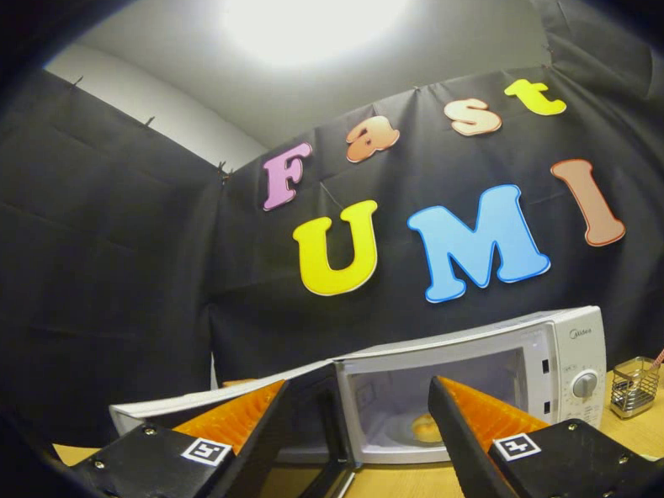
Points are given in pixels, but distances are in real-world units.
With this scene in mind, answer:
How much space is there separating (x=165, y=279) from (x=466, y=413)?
1.055m

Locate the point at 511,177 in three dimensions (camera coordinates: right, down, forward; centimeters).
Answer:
(50.1, -25.2, 64.3)

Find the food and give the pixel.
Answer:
[425,427]

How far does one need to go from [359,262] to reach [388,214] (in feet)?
0.608

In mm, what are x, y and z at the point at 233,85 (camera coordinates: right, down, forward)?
(-766, -1416, 1610)

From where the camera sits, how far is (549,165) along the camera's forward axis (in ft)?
1.910

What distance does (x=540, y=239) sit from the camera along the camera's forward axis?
54.8 centimetres

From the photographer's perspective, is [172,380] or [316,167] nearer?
[172,380]

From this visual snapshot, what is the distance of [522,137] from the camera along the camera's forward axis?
25.88 inches

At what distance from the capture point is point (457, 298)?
0.620m

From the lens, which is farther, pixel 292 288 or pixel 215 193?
pixel 215 193

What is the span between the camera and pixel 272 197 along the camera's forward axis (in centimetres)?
111.6

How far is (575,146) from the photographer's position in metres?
0.542

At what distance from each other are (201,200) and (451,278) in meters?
1.122

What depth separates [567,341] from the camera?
0.216 metres

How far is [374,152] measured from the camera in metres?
0.944

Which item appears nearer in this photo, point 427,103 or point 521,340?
point 521,340

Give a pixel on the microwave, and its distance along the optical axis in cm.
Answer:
(555,365), 22.1 cm

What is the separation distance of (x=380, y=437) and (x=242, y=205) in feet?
3.676

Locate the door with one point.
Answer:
[311, 474]
